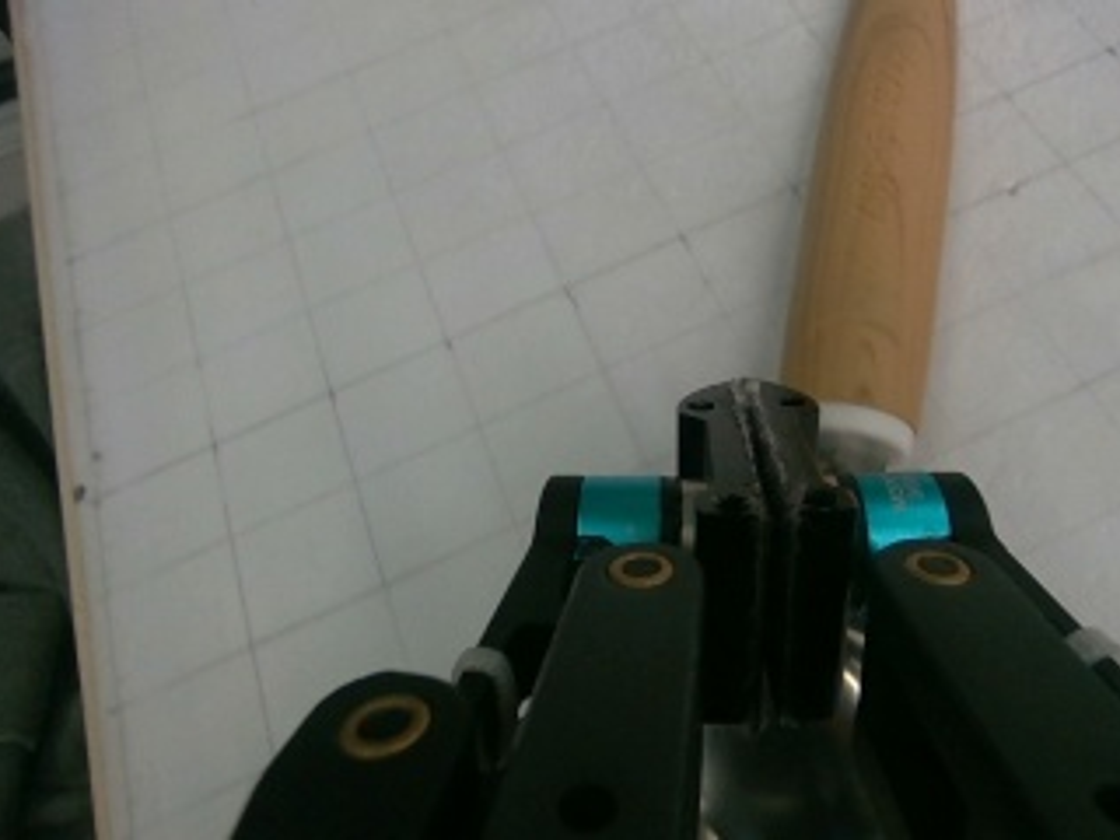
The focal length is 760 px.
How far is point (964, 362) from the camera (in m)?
0.13
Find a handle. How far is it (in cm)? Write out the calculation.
Pixel: (873, 211)
Opposite edges: (808, 223), (943, 238)
Apparent size = √((943 − 808)² + (238 − 223)²) = 136 px
Actual size ≈ 2.2 cm
Depth = focal length × actual size ÷ apparent size = 760 × 2.2 ÷ 136 = 12.3 cm
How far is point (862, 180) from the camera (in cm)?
12.5
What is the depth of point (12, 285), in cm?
25.5
